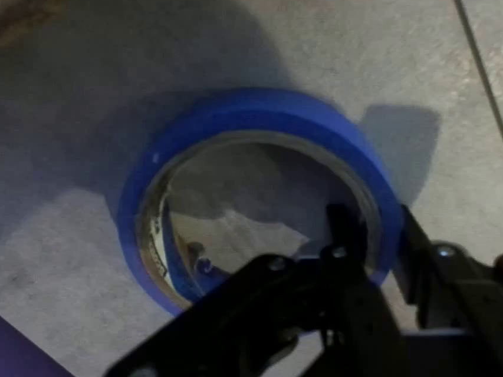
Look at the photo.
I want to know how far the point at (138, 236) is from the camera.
roughly 151 mm
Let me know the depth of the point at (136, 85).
roughly 151 mm
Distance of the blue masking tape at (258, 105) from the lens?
roughly 128 mm
